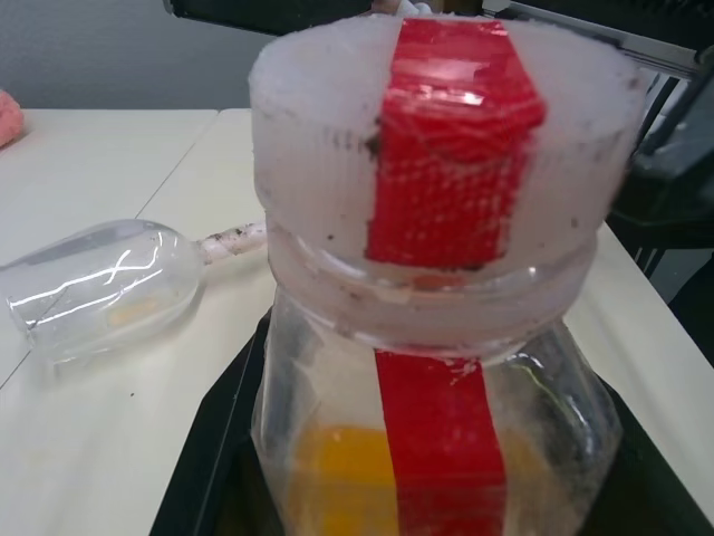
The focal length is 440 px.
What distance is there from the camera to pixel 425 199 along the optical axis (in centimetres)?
8.1

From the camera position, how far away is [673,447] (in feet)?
0.751

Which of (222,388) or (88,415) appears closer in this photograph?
(222,388)

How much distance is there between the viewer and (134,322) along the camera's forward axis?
24.9cm

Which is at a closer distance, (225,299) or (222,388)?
(222,388)

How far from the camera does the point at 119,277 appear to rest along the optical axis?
233 mm

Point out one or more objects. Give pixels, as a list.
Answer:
- glass (106, 288)

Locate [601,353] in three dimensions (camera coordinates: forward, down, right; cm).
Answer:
(28.2, 5.2, 15.7)

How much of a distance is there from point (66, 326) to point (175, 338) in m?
0.059

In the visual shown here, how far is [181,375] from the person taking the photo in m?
0.248

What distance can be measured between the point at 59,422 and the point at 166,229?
115 millimetres

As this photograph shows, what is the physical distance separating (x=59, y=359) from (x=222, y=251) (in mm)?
105

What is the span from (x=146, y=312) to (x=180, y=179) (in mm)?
253

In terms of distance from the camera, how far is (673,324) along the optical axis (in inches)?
11.88

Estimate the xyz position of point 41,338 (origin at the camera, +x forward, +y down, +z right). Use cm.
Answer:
(22.5, 3.4, -16.2)

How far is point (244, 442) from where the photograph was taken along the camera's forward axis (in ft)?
0.205

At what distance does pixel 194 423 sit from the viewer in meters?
0.065

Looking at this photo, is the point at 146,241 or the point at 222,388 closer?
the point at 222,388
